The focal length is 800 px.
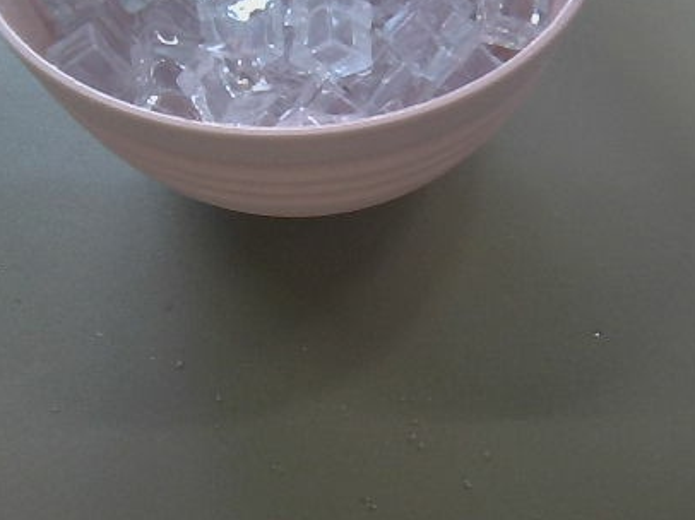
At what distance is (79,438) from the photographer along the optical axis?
266mm

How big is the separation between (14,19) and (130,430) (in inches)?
5.40

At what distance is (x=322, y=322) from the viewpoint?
287 millimetres

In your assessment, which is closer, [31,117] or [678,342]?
[678,342]

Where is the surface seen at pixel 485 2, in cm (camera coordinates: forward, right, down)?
(28.5, 4.9, -9.1)

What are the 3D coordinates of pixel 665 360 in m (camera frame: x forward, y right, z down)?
(0.277, 0.113, 0.036)

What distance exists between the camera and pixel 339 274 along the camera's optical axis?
11.70 inches

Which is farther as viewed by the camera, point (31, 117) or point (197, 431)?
point (31, 117)

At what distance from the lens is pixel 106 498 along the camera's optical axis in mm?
255

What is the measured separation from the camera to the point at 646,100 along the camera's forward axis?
1.115ft

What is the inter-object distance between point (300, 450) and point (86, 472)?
7.0cm

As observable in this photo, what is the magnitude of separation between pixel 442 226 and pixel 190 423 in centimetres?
11.9

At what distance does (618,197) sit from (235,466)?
180 mm

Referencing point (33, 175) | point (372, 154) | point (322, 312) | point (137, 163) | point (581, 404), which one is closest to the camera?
point (372, 154)

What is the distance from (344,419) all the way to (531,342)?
0.07 metres

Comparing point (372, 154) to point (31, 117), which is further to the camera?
point (31, 117)

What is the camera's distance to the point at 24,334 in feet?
0.94

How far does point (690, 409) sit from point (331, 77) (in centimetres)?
16.6

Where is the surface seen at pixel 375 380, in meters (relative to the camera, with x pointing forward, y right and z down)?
(0.275, 0.010, 0.042)

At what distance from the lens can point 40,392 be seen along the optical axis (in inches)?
10.82

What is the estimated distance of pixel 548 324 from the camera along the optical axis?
28.5 centimetres

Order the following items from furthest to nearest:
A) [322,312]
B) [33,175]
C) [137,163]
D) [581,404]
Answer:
1. [33,175]
2. [322,312]
3. [581,404]
4. [137,163]

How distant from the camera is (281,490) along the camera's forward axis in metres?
0.26
